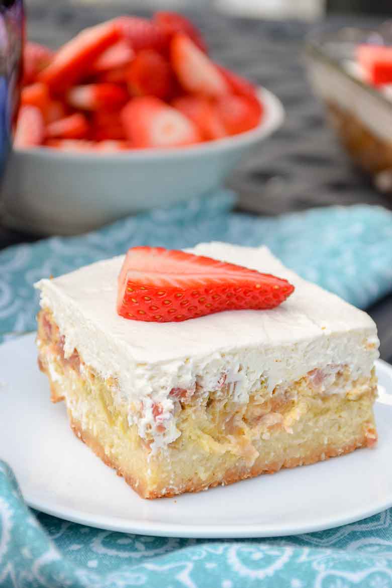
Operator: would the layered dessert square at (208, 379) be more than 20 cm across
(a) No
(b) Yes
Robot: a
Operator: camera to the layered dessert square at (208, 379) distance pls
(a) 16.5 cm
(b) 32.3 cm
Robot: b
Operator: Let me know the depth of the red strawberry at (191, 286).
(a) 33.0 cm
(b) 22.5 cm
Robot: a
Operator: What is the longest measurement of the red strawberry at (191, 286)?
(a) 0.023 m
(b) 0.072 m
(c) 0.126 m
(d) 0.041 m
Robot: d
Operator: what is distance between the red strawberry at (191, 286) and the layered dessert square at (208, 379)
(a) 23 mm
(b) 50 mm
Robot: a
